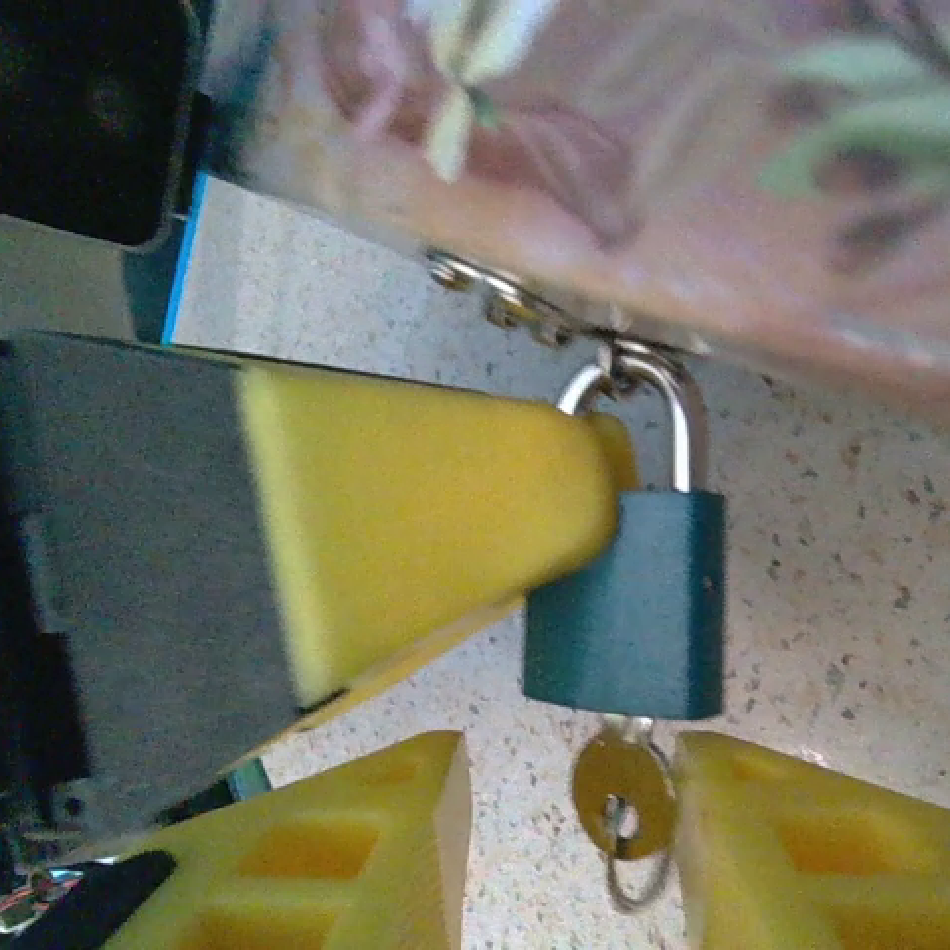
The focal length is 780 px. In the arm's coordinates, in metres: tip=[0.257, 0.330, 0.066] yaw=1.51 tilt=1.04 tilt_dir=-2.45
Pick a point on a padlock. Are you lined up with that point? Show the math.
Padlock: pixel (624, 602)
Going straight down, the gripper lands at: (826, 736)
Gap right in the image ≈ 0.013 m, ignoring height (the point only appears left of the landing spot because of the viewpoint)
Gap up in the image ≈ 0.019 m
Image right, in the arm's axes = (cos(yaw), sin(yaw)) = (cos(1.51), sin(1.51)) = (0.061, 0.998)
Image up, in the arm's axes = (-sin(yaw), cos(yaw)) = (-0.998, 0.061)
Move = gap right × image right + gap up × image up = 0.013 × (0.061, 0.998) + 0.019 × (-0.998, 0.061) = (-0.018, 0.014) m
Target = tip + move = (0.257, 0.330) + (-0.018, 0.014) = (0.239, 0.344) m
Length of the move = √((-0.018)² + 0.014²) = 0.023 m
Lined up (within 0.02 m)? 0.023 ≥ 0.02, so no
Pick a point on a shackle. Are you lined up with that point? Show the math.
Shackle: pixel (681, 426)
Going straight down, the gripper lands at: (826, 736)
Gap right in the image ≈ 0.020 m, ignoring height (the point only appears left of the landing spot because of the viewpoint)
Gap up in the image ≈ 0.037 m
Image right, in the arm's axes = (cos(yaw), sin(yaw)) = (cos(1.51), sin(1.51)) = (0.061, 0.998)
Image up, in the arm's axes = (-sin(yaw), cos(yaw)) = (-0.998, 0.061)
Move = gap right × image right + gap up × image up = 0.020 × (0.061, 0.998) + 0.037 × (-0.998, 0.061) = (-0.036, 0.022) m
Target = tip + move = (0.257, 0.330) + (-0.036, 0.022) = (0.221, 0.352) m
Length of the move = √((-0.036)² + 0.022²) = 0.042 m
Lined up (within 0.02 m)? 0.042 ≥ 0.02, so no
